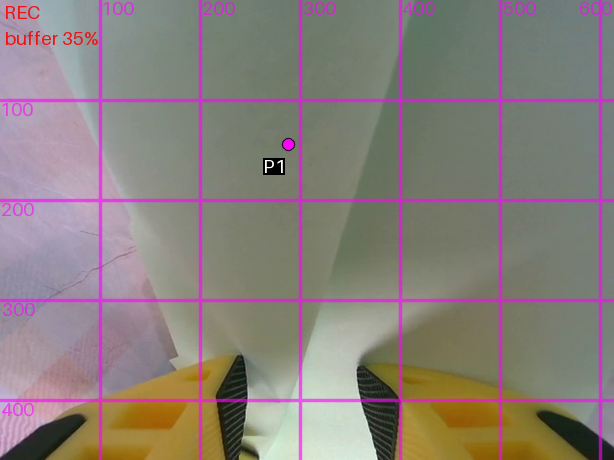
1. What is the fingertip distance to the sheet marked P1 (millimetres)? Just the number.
59
